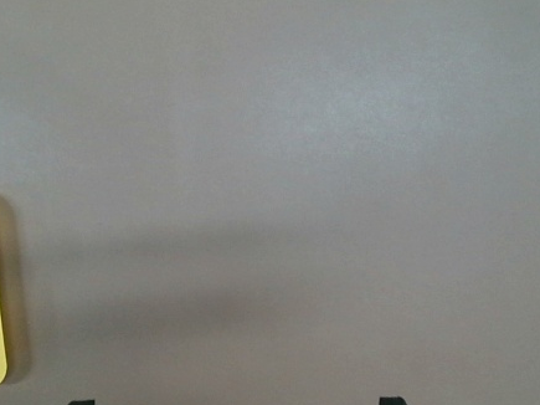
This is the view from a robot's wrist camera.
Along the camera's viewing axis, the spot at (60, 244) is 62.6 centimeters out.
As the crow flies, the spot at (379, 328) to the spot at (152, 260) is 31.1 centimeters.
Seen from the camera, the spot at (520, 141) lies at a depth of 59.8 centimeters.
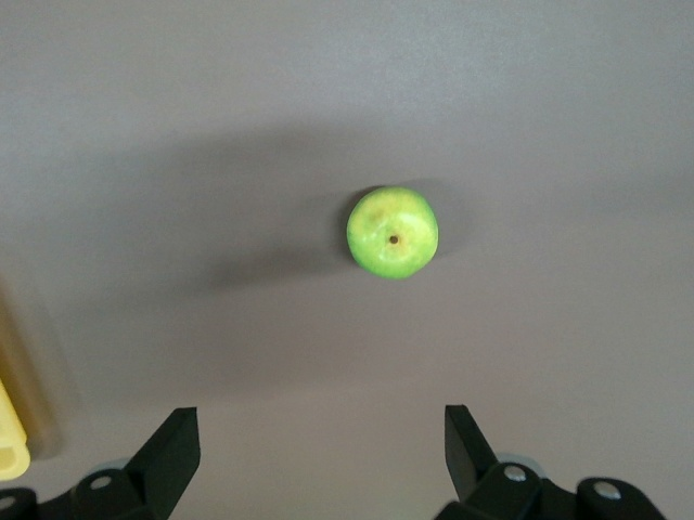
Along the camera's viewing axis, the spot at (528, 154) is 39.4 centimeters out.
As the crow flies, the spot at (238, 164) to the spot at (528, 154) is 27.3 centimeters.
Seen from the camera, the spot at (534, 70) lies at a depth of 36.8 centimeters.
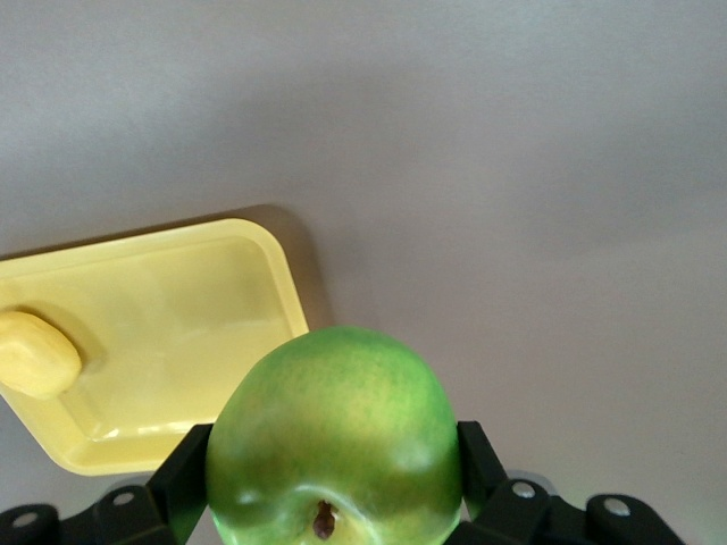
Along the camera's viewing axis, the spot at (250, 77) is 31.3 centimeters out.
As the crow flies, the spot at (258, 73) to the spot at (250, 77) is 0.7 centimeters.
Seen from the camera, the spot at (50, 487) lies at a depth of 55.8 centimeters.
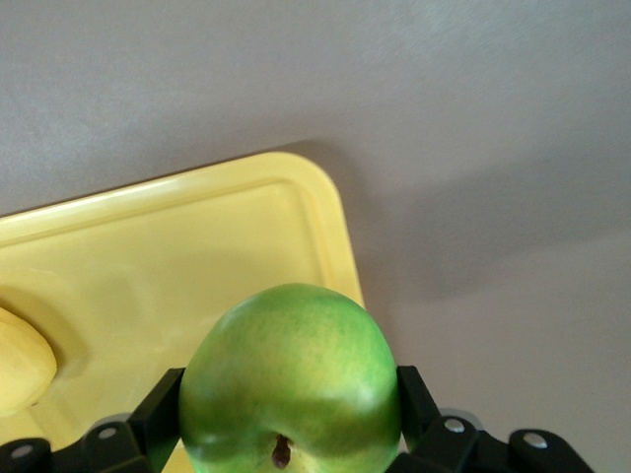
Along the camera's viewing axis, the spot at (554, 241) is 25.5 centimeters out.
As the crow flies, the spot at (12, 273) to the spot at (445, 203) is 31.2 centimeters.
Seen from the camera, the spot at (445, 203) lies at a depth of 24.7 centimeters.
